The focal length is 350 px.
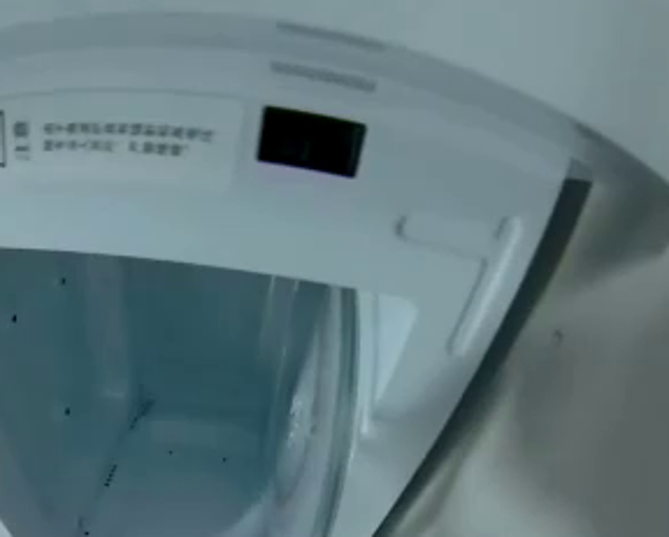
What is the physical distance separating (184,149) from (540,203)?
85 mm

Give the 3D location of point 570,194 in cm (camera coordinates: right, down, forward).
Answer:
(7.6, -2.7, 11.0)

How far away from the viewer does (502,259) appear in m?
0.094

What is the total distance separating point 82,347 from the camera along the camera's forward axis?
0.262 meters

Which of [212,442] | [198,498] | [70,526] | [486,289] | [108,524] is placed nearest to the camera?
[486,289]

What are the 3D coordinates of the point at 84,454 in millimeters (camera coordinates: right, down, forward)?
(-229, 158, 240)

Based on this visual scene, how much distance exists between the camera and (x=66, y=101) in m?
0.066

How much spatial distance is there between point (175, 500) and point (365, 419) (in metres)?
0.294

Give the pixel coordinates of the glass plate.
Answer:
(312,431)

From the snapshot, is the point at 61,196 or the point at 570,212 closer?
the point at 61,196

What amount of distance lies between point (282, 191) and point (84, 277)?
27.2 cm

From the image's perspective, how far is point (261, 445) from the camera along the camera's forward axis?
36.9cm

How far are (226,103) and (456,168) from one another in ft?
0.170

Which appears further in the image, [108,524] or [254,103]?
[108,524]

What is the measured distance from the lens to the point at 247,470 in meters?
0.336

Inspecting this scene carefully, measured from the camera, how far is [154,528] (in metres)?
0.235

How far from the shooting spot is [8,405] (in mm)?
144

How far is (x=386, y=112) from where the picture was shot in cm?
7.8
